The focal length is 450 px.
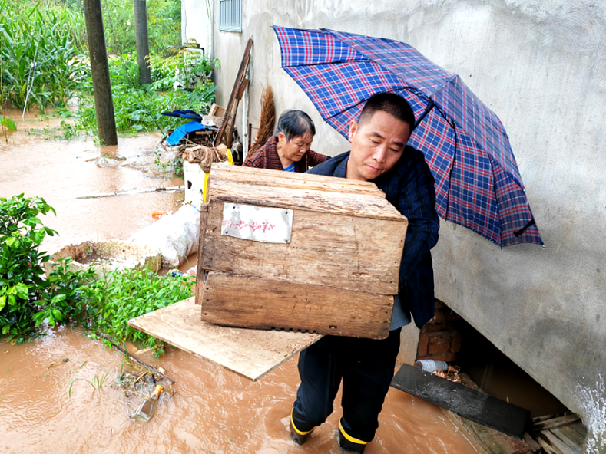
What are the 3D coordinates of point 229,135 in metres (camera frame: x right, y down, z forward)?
(-1.15, -1.43, 7.05)

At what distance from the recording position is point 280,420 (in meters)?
2.53

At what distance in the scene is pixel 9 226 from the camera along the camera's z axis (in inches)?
114

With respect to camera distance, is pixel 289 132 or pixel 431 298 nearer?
pixel 431 298

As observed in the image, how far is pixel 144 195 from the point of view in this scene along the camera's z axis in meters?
6.07

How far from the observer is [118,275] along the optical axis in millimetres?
3420

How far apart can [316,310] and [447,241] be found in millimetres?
1372

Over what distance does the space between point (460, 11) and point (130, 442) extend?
277cm

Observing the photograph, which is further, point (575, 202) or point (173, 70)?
point (173, 70)

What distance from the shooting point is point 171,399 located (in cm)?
260

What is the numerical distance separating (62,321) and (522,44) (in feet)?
10.7

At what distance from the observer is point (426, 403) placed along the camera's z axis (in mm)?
2716

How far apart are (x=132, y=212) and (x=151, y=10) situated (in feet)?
46.1

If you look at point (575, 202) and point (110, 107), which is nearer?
point (575, 202)

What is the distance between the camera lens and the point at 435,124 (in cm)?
212

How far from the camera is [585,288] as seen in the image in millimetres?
1682

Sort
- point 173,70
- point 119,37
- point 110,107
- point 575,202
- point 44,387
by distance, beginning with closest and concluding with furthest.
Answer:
1. point 575,202
2. point 44,387
3. point 110,107
4. point 173,70
5. point 119,37

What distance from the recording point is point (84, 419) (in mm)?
2407

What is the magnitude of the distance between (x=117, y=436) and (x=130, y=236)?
248 centimetres

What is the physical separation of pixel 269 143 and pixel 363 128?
54.1 inches

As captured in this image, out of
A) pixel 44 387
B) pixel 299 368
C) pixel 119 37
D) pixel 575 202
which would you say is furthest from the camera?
pixel 119 37

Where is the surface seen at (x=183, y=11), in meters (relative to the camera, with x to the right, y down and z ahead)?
(-3.72, -6.73, 14.12)

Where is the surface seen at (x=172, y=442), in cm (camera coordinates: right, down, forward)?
(-67, 111, 232)
